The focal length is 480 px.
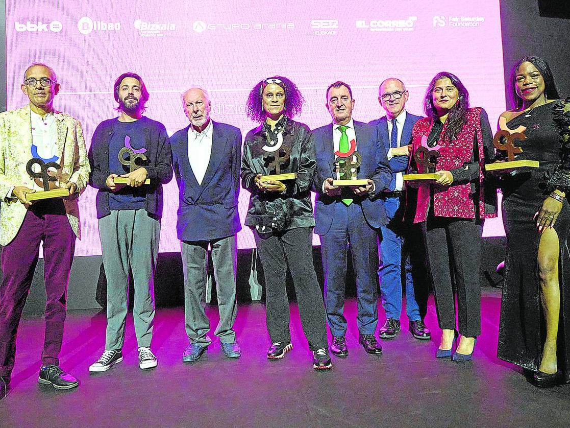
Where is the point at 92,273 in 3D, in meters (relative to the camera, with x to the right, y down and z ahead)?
(-2.00, 0.62, 4.98)

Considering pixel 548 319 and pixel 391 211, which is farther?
pixel 391 211

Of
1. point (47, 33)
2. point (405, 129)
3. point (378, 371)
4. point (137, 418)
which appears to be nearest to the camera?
point (137, 418)

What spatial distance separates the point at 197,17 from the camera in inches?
189

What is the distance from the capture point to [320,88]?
193 inches

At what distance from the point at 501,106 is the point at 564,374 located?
332 centimetres

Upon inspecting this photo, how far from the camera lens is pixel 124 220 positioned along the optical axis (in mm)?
3079

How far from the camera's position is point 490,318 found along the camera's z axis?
13.1 ft

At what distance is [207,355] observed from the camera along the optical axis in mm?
3248

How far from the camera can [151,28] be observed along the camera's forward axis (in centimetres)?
479

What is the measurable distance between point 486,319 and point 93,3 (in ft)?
15.5

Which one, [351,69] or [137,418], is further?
[351,69]

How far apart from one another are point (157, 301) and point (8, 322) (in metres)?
2.50

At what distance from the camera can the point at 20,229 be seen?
2.63 meters

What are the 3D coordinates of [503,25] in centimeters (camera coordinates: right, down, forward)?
(242, -208, 530)

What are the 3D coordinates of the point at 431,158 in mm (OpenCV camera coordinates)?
(883, -337, 2886)

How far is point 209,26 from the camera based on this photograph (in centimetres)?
482

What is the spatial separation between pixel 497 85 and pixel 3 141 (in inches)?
181

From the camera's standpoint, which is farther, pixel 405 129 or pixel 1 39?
pixel 1 39

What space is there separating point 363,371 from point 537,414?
94 cm

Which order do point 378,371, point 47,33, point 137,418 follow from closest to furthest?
point 137,418
point 378,371
point 47,33

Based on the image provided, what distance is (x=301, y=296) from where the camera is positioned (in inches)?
117

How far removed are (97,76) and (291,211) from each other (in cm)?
295
